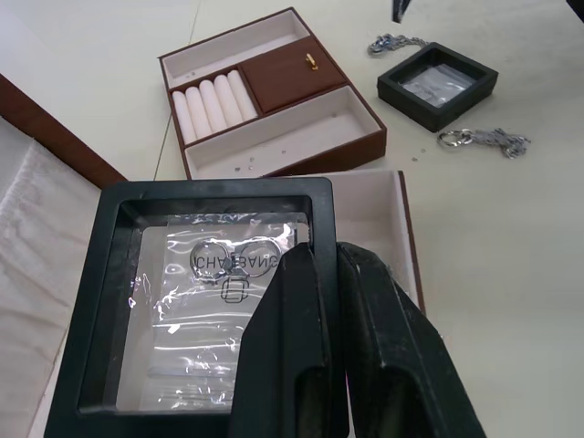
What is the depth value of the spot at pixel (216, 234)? 11.2 centimeters
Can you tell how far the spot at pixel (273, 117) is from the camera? 30.1 centimeters
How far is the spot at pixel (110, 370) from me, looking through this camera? 9.3 centimeters
